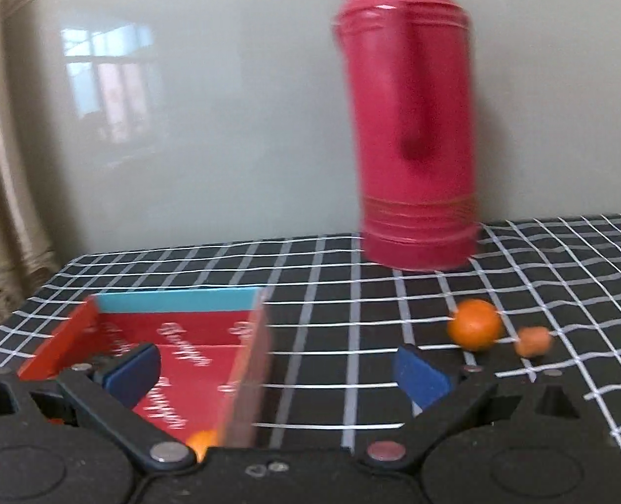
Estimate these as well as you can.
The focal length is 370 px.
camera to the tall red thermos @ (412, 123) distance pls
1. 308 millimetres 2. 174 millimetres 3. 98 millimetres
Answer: 1
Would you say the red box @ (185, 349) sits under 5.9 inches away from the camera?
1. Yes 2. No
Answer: 2
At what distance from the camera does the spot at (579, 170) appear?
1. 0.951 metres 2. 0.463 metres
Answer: 2
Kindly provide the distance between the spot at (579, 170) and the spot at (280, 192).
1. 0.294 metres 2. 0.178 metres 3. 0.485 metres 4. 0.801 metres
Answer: 3
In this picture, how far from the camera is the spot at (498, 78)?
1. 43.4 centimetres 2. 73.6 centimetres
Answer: 1
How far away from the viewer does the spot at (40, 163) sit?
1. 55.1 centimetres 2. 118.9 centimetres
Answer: 1
